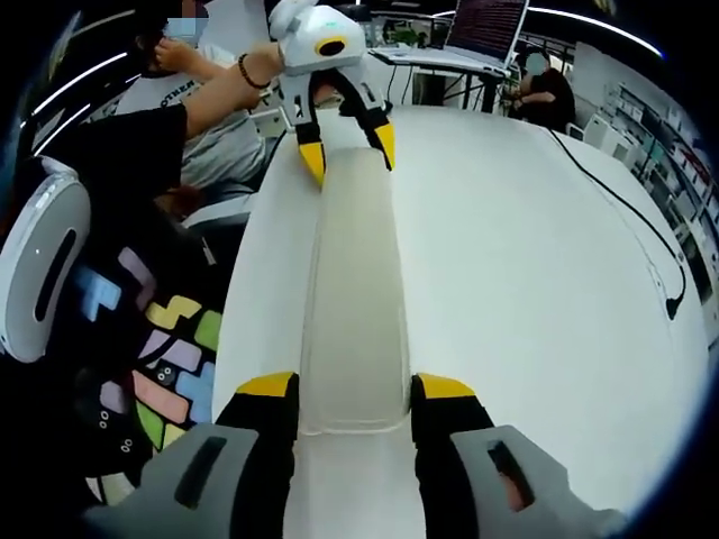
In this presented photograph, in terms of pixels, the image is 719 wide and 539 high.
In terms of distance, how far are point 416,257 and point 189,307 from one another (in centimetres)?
21.7

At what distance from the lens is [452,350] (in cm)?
13.7

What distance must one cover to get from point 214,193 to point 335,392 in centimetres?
57.0

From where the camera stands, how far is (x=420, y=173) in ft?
0.800

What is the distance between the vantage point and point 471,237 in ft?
0.618

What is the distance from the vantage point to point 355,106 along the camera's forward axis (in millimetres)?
212

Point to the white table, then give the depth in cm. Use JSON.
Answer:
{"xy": [539, 281], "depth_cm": 15.9}

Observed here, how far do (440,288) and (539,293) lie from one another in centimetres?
9.2

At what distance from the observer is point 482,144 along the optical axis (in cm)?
29.4

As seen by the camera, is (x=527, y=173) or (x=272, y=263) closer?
(x=272, y=263)

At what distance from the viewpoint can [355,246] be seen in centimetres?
14.6

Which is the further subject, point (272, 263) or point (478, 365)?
point (272, 263)

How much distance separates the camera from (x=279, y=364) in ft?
0.456

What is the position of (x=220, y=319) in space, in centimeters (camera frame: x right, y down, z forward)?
(-13.2, 4.9, 20.0)

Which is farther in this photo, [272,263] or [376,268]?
[272,263]

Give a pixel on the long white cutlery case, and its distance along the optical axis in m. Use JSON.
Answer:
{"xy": [357, 309], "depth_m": 0.125}

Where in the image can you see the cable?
[643, 219]

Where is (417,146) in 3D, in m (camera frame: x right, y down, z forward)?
(0.082, -0.167, 0.283)

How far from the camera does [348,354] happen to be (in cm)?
11.2

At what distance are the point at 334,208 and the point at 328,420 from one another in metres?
0.133
